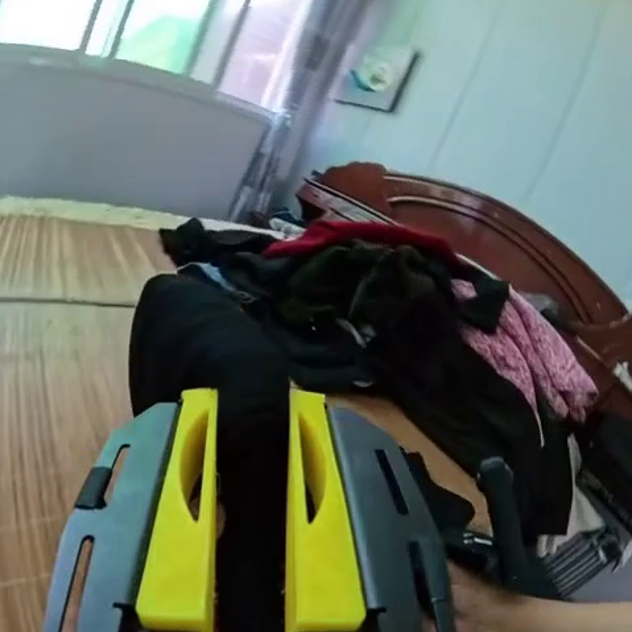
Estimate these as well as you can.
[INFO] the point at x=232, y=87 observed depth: 2.31 m
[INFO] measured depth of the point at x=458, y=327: 0.95 m
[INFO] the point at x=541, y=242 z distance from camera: 1.47 m
